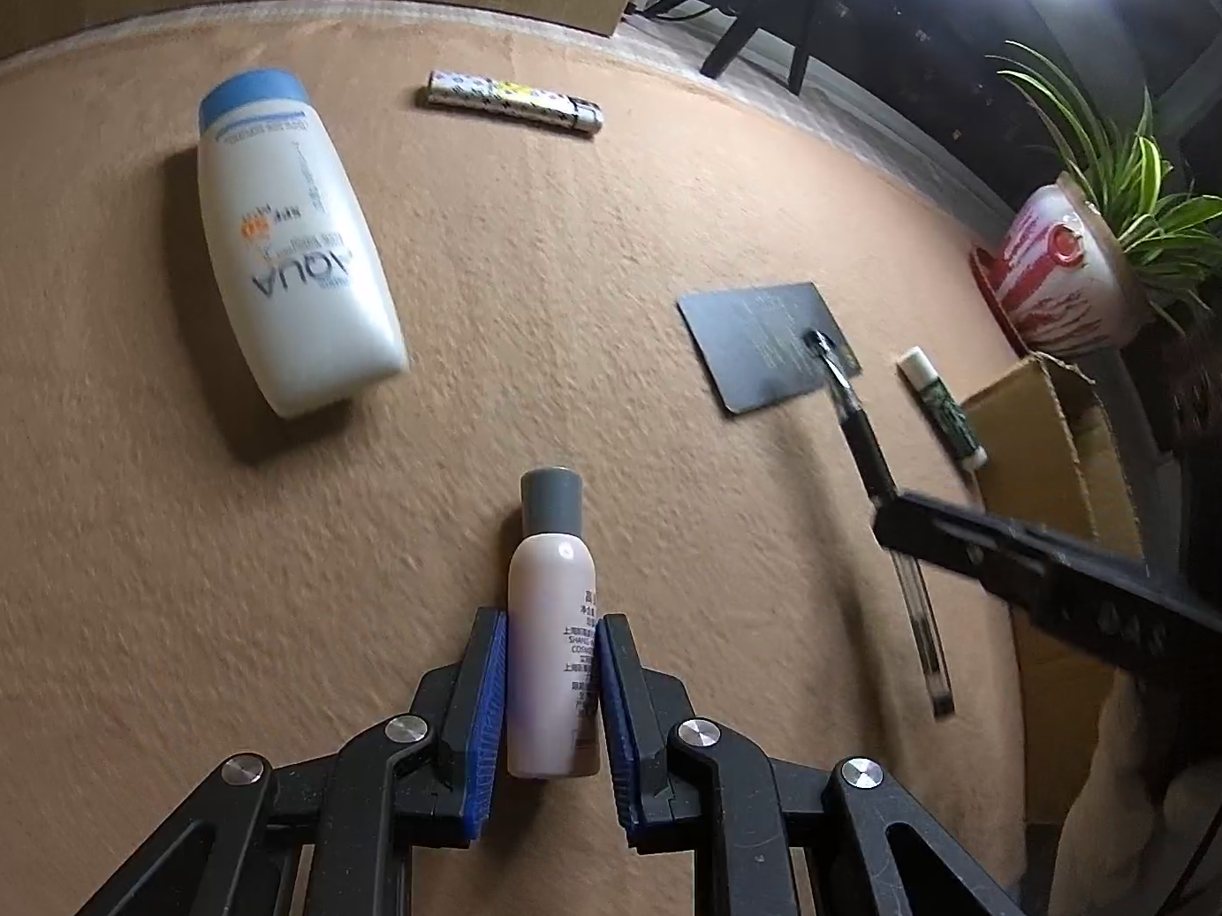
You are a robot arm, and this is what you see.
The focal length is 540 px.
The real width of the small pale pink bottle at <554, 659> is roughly 0.8 inches.
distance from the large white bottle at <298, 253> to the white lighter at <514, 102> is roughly 5.6 inches
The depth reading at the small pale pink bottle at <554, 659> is 4.3 inches.
